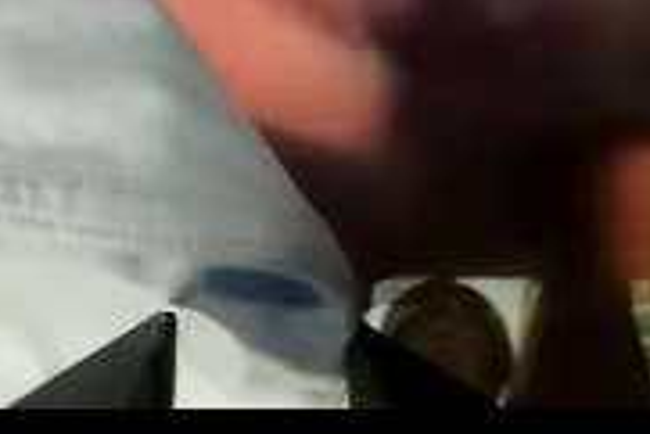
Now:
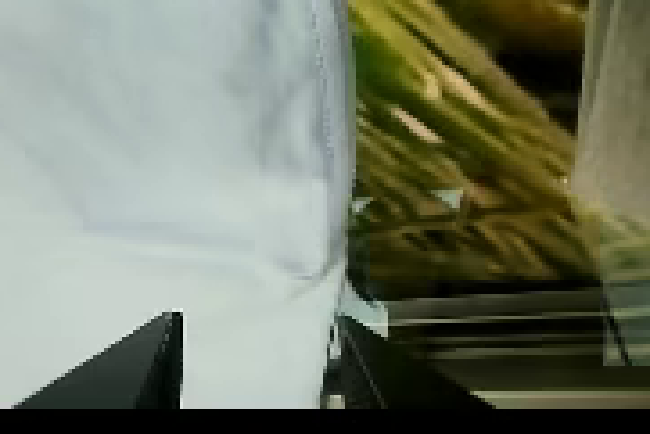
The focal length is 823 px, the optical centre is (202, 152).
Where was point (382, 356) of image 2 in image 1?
on the gripper
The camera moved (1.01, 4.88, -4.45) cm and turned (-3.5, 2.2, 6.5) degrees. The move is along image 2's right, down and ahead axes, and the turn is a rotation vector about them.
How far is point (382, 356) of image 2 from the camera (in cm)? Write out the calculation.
In image 1: it moves with the camera, so can't triangulate
Depth ≈ 16.2 cm
